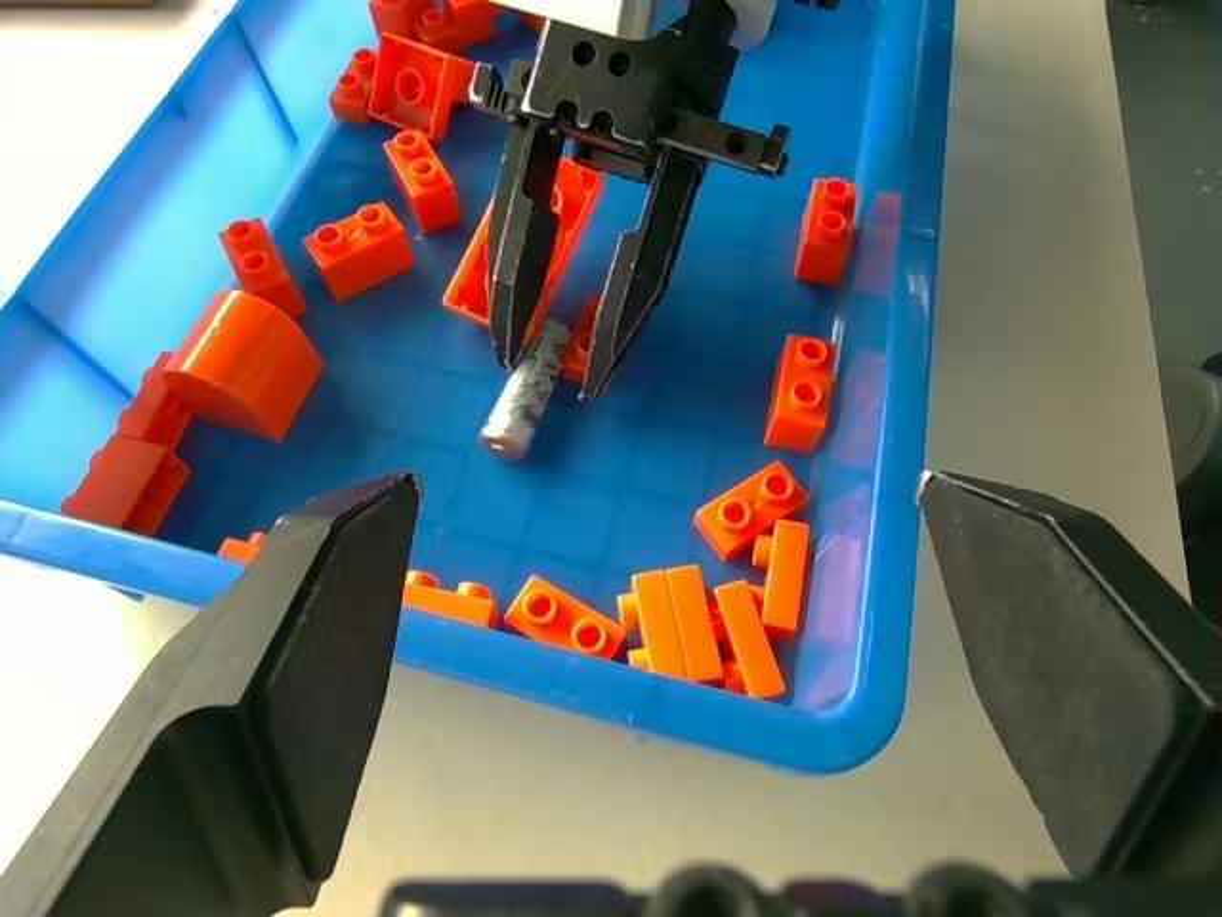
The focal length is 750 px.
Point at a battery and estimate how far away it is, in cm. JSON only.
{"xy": [510, 425], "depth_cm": 21.8}
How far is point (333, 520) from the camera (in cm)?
7.5
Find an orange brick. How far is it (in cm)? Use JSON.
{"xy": [770, 495], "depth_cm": 20.4}
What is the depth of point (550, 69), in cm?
19.3
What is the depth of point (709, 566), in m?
0.21
